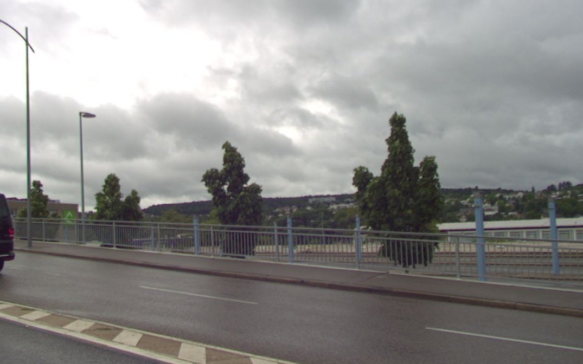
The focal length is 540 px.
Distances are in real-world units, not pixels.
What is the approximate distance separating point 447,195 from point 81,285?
933 centimetres

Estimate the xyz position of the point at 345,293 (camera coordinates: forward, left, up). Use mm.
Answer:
(11153, -1056, -2199)

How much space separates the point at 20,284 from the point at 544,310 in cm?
1003

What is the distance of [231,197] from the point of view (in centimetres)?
1783

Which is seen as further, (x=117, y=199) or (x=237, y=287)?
(x=117, y=199)

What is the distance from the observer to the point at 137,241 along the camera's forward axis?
18.9 meters

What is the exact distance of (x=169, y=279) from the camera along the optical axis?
12.5m

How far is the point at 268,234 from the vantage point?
15677mm

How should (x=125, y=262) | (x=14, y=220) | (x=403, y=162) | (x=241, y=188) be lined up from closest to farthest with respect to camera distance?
(x=14, y=220) < (x=403, y=162) < (x=125, y=262) < (x=241, y=188)

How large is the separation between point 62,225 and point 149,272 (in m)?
9.65

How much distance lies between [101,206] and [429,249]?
42.0ft

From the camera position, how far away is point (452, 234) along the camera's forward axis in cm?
1307

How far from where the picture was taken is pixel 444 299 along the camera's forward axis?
1085 cm

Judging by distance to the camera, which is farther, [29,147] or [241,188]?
[29,147]

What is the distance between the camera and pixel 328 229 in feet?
48.2

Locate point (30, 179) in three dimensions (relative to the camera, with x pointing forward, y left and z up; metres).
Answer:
(20.06, 10.23, 0.11)

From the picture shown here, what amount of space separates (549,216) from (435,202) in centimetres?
2250

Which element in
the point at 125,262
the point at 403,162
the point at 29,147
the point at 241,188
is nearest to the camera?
the point at 403,162

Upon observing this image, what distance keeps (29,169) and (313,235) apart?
12065 millimetres

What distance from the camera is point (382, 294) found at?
11361 millimetres

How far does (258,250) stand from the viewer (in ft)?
52.1

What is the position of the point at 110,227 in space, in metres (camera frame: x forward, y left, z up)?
(20.54, 7.12, -1.74)

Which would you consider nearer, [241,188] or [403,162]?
[403,162]
